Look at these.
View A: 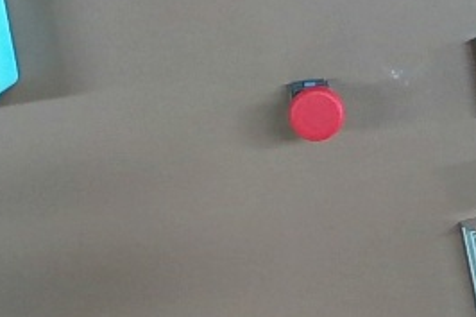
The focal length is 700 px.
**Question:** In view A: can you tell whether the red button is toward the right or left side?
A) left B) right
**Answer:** B

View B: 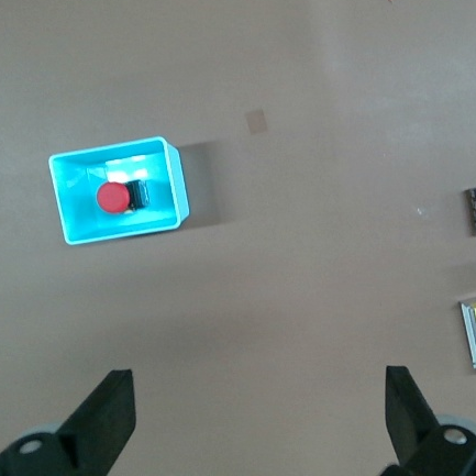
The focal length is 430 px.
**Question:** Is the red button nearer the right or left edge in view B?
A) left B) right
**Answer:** A

